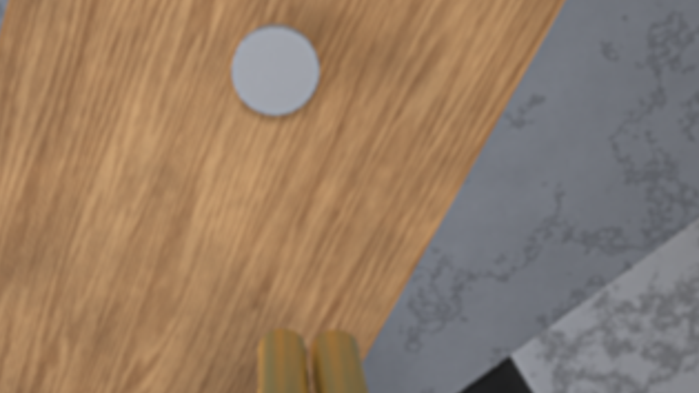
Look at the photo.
### Compute the depth of pixel 69,12 in camera coordinates.
35.8 cm.

### Guess how far pixel 697,3 is from the lens.
40.4 cm.

### How far is the cylinder at 276,69 from me, looking through this camera?
36.3 cm.

### Range to pixel 520,276?
45.3 cm.

### Quick check: how far is the cylinder at 276,69 from pixel 351,156?
7.8 cm.

